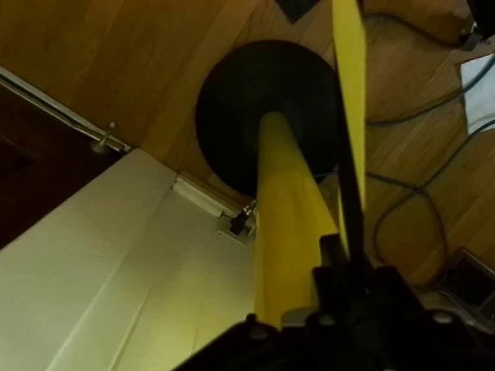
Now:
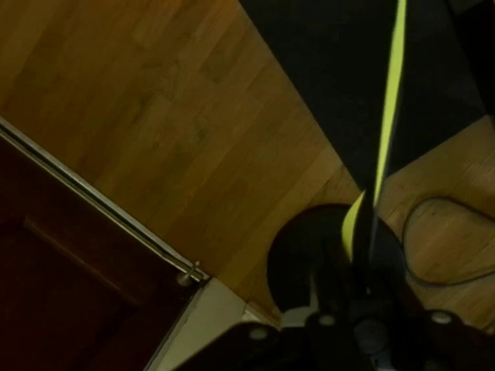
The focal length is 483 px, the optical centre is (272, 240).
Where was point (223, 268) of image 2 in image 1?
[146, 136]
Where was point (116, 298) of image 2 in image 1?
[10, 152]
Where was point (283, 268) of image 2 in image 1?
[214, 126]
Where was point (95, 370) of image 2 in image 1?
out of view
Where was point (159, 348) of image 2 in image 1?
[68, 199]
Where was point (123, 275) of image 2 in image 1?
[19, 133]
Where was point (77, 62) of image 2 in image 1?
out of view
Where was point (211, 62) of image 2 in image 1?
out of view
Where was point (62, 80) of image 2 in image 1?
out of view
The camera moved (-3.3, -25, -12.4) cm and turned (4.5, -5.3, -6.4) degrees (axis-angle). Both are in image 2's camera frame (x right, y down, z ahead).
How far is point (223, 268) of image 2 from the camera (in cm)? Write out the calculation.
In image 1: (146, 136)
Lens distortion: small
With the camera's turn undone = (146, 136) rotated by (-4.5, 5.3, 6.4) degrees = (204, 166)
Parallax in y = 166 - 268 = -102 px
Pixels from centre = 166 - 240 = -74 px
Depth = (focal length * move down - pixels from centre * move ahead) / parallax = (483 * (-25) - (-74) * (-12.4)) / (-102) = (-12075 - 917.6) / (-102) = -12992.6 / (-102) = 127.4 cm
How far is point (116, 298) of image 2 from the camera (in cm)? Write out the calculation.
In image 1: (10, 152)
Lens distortion: small
With the camera's turn undone = (10, 152) rotated by (-4.5, 5.3, 6.4) degrees = (77, 169)
Parallax in y = 169 - 298 = -129 px
Pixels from centre = 169 - 240 = -71 px
Depth = (focal length * move down - pixels from centre * move ahead) / parallax = (483 * (-25) - (-71) * (-12.4)) / (-129) = (-12075 - 880.4) / (-129) = -12955.4 / (-129) = 100.4 cm
